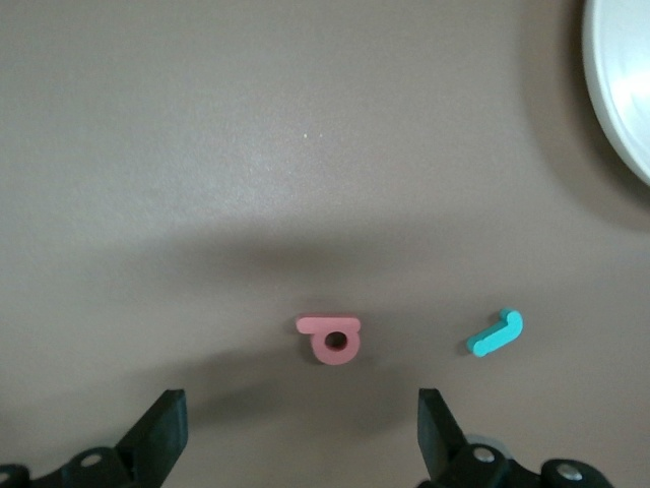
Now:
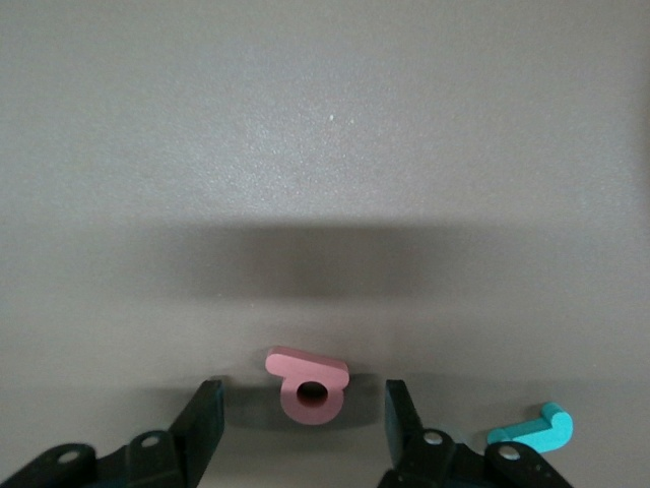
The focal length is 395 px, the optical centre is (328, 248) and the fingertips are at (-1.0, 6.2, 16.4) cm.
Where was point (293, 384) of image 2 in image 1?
[320, 337]
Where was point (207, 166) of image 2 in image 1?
[220, 190]
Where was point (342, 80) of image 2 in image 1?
[307, 107]
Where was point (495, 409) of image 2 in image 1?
[467, 322]
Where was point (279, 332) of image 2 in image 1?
[301, 302]
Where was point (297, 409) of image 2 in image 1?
[327, 354]
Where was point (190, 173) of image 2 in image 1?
[208, 198]
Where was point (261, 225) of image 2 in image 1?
[271, 226]
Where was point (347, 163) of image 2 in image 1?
[324, 166]
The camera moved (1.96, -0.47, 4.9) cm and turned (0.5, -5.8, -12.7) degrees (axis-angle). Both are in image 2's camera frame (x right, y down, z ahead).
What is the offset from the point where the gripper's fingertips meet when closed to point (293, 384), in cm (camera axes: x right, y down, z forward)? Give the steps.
In image 1: (320, 337)
Lens distortion: small
Without the rotation = (320, 337) rotated by (-0.5, 5.8, 12.7) degrees = (340, 341)
Parallax in x = 340 − 293 = 47 px
Pixels from centre = 340 − 328 = 12 px
Depth = (focal length × move right − pixels from centre × move ahead) / parallax = (395 × 1.96 − 12 × 4.9) / 47 = (774.2 − 58.8) / 47 = 715.4 / 47 = 15.2 cm
Right of the camera = (x − centre x) × depth / focal length = (293 − 328) × 15.2 / 395 = -1.3 cm
Down from the camera = (y − centre y) × depth / focal length = (384 − 248) × 15.2 / 395 = 5.2 cm
From the fingertips = (right, down, depth) − fingertips = (-1.3, 5.2, 15.2) − (-1.0, 6.2, 16.4) = (-0.3, -1.0, -1.2) cm
Is that point where the fingertips would close? maybe
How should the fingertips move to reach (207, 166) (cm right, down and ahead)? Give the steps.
In image 1: (220, 190)
Lens distortion: small
Without the rotation = (220, 190) rotated by (-0.5, 5.8, 12.7) degrees = (276, 177)
Parallax in x = 276 − 207 = 69 px
Pixels from centre = 276 − 328 = -52 px
Depth = (focal length × move right − pixels from centre × move ahead) / parallax = (395 × 1.96 − (-52) × 4.9) / 69 = (774.2 − (-254.8)) / 69 = 1029 / 69 = 14.9 cm
Right of the camera = (x − centre x) × depth / focal length = (207 − 328) × 14.9 / 395 = -4.6 cm
Down from the camera = (y − centre y) × depth / focal length = (166 − 248) × 14.9 / 395 = -3.1 cm
From the fingertips = (right, down, depth) − fingertips = (-4.6, -3.1, 14.9) − (-1.0, 6.2, 16.4) = (-3.6, -9.3, -1.5) cm
Is that point where the fingertips would close? no
